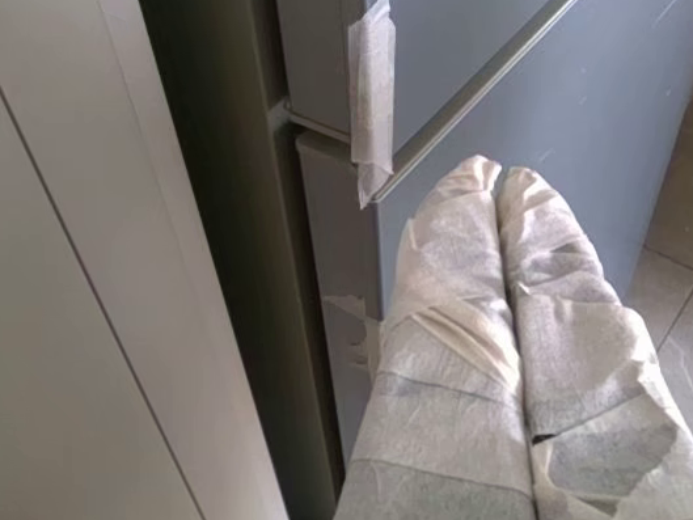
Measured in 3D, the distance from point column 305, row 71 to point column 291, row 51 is 0.009 meters.
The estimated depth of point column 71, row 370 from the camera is 0.370 meters.
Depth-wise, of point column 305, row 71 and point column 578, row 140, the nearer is point column 305, row 71.
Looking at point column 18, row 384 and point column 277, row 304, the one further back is point column 277, row 304.
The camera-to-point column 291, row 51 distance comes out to 0.338 meters.
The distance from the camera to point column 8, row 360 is 0.336 meters.
